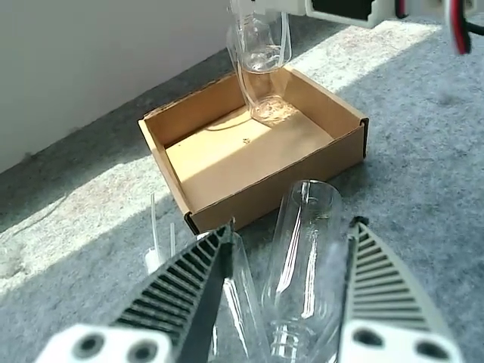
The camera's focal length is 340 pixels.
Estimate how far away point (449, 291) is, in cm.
19.8
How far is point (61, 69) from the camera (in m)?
0.394
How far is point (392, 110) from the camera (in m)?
0.309
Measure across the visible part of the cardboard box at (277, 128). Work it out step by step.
Physical span ≈ 15.1 cm
Edge pixels: (168, 183), (339, 98)
Apparent span = √((339 - 168)² + (183 - 98)²) = 191 px
